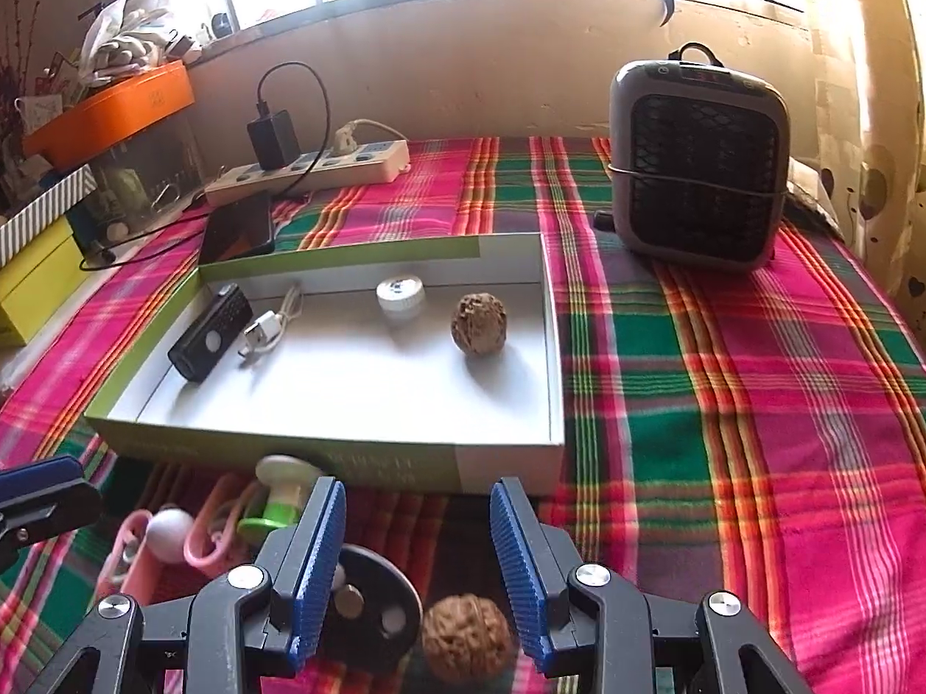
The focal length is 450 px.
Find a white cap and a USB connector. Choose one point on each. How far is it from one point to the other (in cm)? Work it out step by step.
White cap: pixel (401, 295), depth ≈ 24.9 cm
USB connector: pixel (264, 332), depth ≈ 26.0 cm
Gap across the image ≈ 8.4 cm
Depth gap = 26.0 - 24.9 = 1.1 cm
Total distance = sqrt(gap across the image^2 + depth gap^2) = sqrt(8.4^2 + 1.1^2) = 8.5 cm
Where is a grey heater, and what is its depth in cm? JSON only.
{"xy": [701, 170], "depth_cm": 20.6}
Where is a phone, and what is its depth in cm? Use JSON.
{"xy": [239, 229], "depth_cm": 40.1}
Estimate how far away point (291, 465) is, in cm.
16.5
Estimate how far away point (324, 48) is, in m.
0.49
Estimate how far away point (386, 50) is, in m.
0.48
